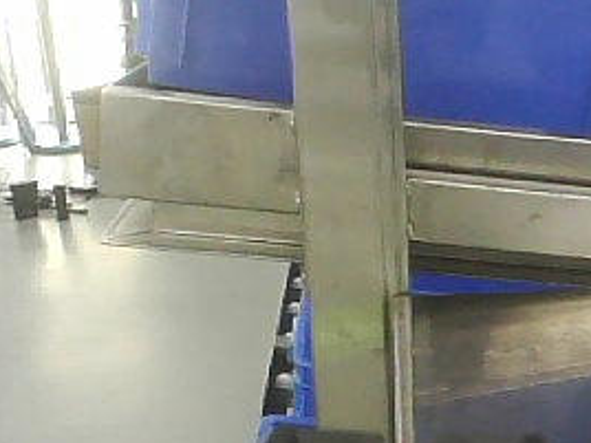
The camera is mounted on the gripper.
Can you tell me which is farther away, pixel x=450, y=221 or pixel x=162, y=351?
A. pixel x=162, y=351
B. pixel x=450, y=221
A.
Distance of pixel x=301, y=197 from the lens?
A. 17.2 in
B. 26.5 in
B.
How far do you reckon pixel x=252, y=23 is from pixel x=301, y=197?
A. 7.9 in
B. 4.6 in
B.
